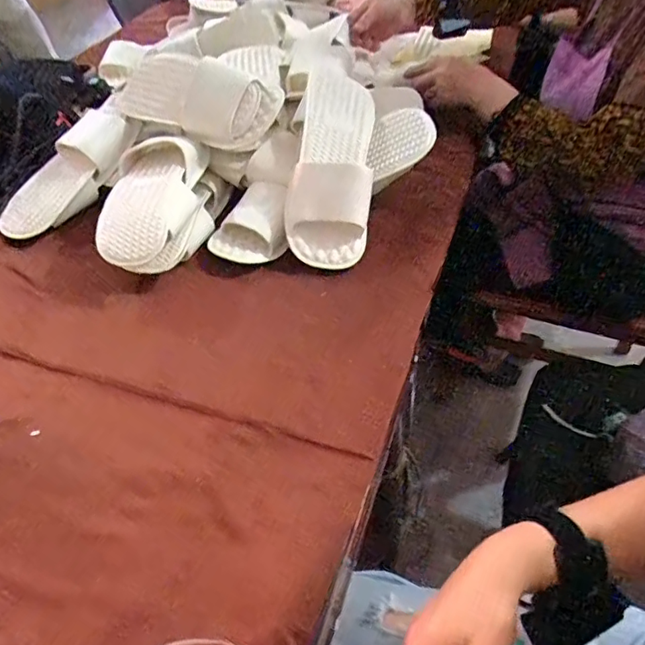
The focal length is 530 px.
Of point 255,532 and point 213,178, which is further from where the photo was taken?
point 213,178

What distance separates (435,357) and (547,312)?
0.926ft

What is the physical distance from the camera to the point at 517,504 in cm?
90.5

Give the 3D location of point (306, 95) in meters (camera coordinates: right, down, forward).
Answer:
(-0.021, -0.300, 0.698)

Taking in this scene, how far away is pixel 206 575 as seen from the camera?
0.40 meters

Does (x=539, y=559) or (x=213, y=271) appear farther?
(x=213, y=271)

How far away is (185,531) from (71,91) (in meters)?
0.89

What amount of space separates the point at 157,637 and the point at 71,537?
11.9cm

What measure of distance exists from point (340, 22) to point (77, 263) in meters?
0.63

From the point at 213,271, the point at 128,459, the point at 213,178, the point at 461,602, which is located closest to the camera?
the point at 461,602

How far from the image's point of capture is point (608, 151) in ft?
2.46

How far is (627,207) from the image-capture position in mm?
870

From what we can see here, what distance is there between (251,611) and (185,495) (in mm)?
116

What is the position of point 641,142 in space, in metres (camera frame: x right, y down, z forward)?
(0.433, -0.244, 0.718)

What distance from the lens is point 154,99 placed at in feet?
2.39

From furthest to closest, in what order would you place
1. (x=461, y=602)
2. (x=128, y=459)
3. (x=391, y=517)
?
1. (x=391, y=517)
2. (x=128, y=459)
3. (x=461, y=602)

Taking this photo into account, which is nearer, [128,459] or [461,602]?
[461,602]

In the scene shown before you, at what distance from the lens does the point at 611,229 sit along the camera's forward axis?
0.93 metres

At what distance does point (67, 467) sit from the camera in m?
0.48

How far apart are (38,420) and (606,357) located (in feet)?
4.76

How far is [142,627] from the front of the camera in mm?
380

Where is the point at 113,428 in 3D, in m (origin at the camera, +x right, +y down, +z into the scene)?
(-0.198, 0.100, 0.502)

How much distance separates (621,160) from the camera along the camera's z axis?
762 mm
